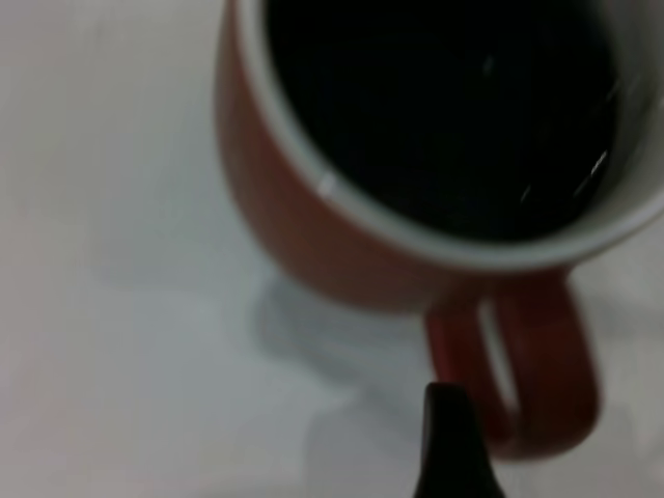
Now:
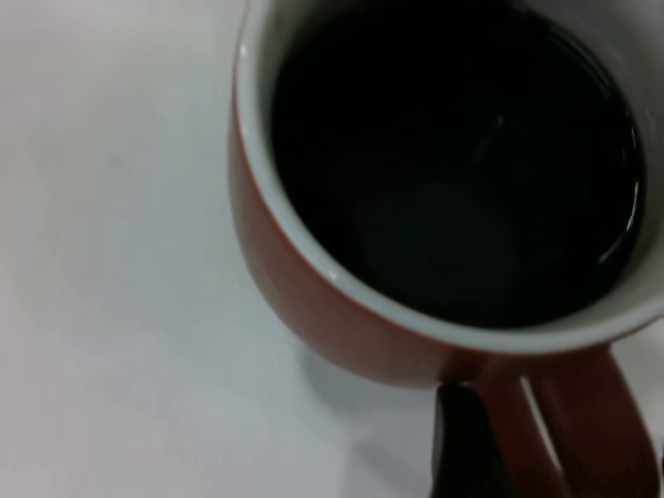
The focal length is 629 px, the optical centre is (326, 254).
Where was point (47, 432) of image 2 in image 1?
[23, 294]
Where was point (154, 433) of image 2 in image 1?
[130, 301]
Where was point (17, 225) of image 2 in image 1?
out of view
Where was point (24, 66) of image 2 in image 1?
out of view
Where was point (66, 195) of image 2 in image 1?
[47, 62]
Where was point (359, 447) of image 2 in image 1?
[328, 325]
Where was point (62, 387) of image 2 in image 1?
[40, 252]
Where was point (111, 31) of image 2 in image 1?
out of view
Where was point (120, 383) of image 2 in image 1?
[98, 251]
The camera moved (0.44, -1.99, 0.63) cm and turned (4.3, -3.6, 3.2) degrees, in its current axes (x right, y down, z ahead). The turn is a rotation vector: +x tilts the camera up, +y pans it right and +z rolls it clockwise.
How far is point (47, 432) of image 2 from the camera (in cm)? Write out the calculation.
In image 1: (23, 294)
Lens distortion: small
With the camera's turn undone = (23, 294) rotated by (-4.3, 3.6, -3.2) degrees = (72, 355)
Shift in y = 355 - 432 = -77 px
Pixels from centre = 355 - 254 = 101 px
Depth = (focal length × move down - pixels from centre × move ahead) / shift = (629 × (-1.99) - 101 × 0.63) / (-77) = (-1251.71 - 63.63) / (-77) = -1315.34 / (-77) = 17.1 cm
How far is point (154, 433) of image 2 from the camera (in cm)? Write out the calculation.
In image 1: (130, 301)
Lens distortion: small
With the camera's turn undone = (130, 301) rotated by (-4.3, 3.6, -3.2) degrees = (175, 357)
Shift in y = 357 - 433 = -76 px
Pixels from centre = 357 - 254 = 103 px
Depth = (focal length × move down - pixels from centre × move ahead) / shift = (629 × (-1.99) - 103 × 0.63) / (-76) = (-1251.71 - 64.89) / (-76) = -1316.6 / (-76) = 17.3 cm
